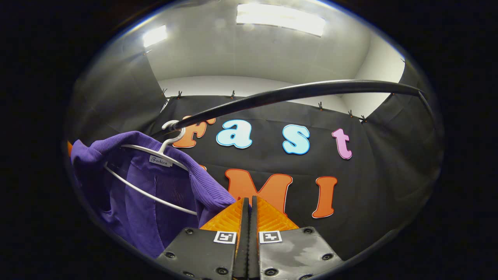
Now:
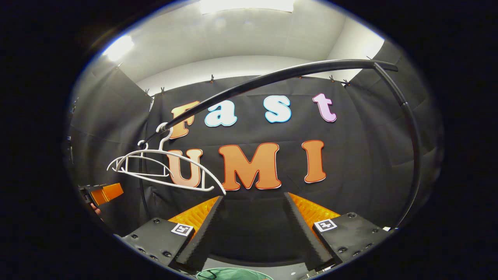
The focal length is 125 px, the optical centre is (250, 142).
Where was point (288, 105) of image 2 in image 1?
[307, 137]
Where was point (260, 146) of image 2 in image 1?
[272, 176]
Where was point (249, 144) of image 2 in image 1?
[261, 173]
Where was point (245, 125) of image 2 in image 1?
[260, 151]
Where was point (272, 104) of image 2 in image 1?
[291, 133]
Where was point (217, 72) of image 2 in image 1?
[239, 89]
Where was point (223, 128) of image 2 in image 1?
[235, 150]
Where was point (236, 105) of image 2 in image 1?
[253, 128]
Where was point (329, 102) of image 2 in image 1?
[346, 138]
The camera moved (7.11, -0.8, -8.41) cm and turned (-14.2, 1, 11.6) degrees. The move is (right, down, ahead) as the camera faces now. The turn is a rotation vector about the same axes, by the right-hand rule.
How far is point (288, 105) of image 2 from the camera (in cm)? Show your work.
Match in image 1: (307, 137)
Lens distortion: too large to triangulate
Estimated depth ≈ 86.5 cm
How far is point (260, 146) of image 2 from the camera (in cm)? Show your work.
Match in image 1: (272, 176)
Lens distortion: too large to triangulate
Estimated depth ≈ 79.1 cm
